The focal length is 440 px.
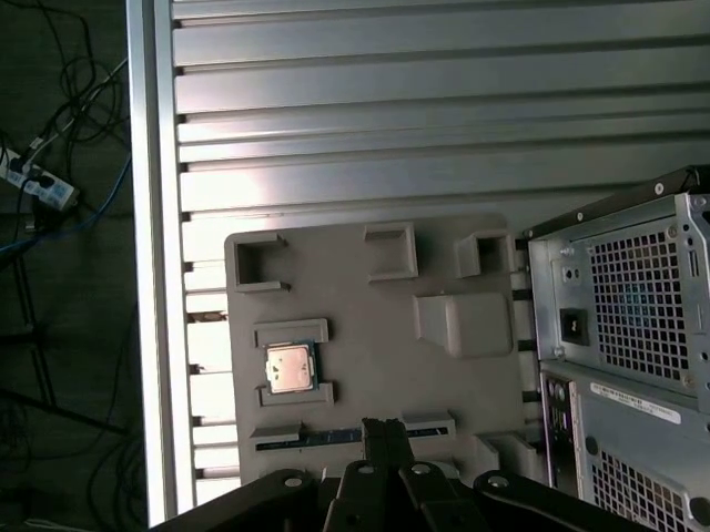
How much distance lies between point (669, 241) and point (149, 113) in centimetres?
36.4

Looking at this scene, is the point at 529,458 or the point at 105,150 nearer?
the point at 529,458

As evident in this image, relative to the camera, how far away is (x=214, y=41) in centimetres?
35.5

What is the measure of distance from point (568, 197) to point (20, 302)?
1.342 metres

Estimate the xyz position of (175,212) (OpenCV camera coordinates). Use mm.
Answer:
(-142, -47, 345)

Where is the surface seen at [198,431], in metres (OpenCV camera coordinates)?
(-0.122, 0.123, 0.337)

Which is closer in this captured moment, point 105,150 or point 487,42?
point 487,42

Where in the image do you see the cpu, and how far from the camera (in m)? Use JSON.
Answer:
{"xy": [290, 367], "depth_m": 0.320}

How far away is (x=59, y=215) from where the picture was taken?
1177 mm

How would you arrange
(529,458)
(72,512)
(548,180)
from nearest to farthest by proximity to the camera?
(529,458), (548,180), (72,512)

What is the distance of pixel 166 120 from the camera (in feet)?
1.145

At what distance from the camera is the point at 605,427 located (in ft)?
0.825

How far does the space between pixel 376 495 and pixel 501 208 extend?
298mm

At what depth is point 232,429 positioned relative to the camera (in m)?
0.337

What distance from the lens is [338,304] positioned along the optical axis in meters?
0.337

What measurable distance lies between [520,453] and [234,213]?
278mm

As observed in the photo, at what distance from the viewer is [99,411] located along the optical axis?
115.8 cm

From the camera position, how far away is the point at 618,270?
25.4cm
